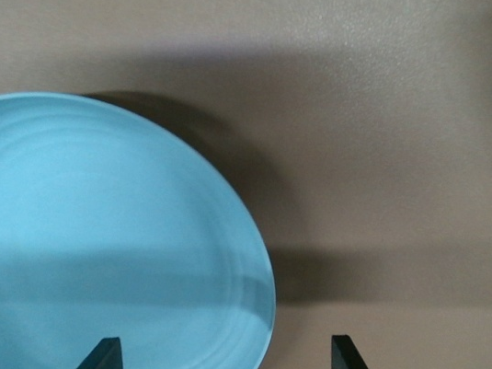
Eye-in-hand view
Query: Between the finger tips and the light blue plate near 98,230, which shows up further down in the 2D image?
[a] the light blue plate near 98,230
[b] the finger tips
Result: b
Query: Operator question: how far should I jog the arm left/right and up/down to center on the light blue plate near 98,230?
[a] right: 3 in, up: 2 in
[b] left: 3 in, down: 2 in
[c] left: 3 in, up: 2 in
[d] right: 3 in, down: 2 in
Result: c
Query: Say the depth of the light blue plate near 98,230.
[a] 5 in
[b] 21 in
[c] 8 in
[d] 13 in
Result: c
